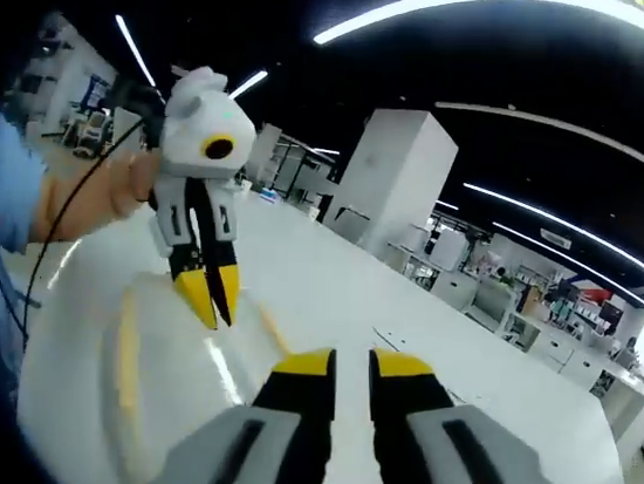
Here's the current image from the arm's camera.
From the viewpoint of this photo, the spot at (499, 295) is 160.1 cm away.
From the viewpoint of this photo, the spot at (430, 341) is 51.3 cm away.
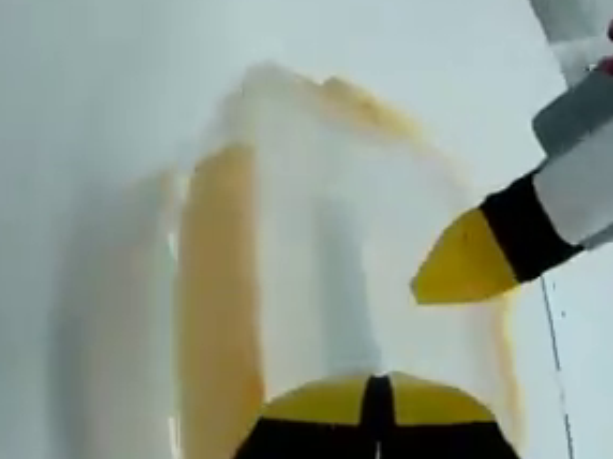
From the viewpoint of this photo, the spot at (528, 303) is 41.1 cm away.
From the viewpoint of this photo, the spot at (11, 256) is 14.1 cm away.
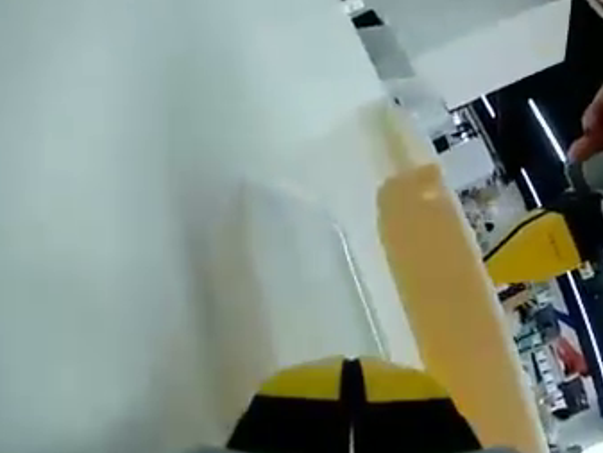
From the viewpoint of this photo, the spot at (487, 0) is 251.5 cm away.
From the viewpoint of this photo, the spot at (194, 299) is 10.7 cm away.
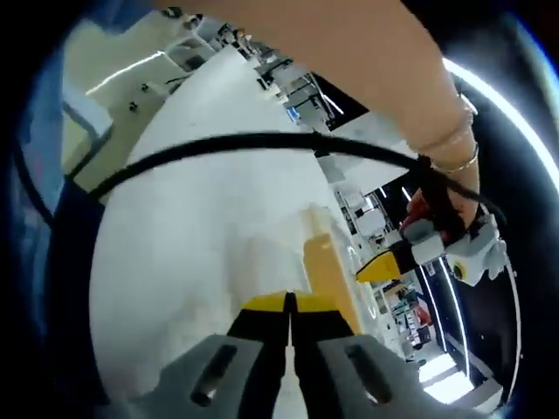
From the viewpoint of this photo, the spot at (174, 199) is 11.9 cm away.
From the viewpoint of this photo, the spot at (223, 126) is 24.6 cm away.
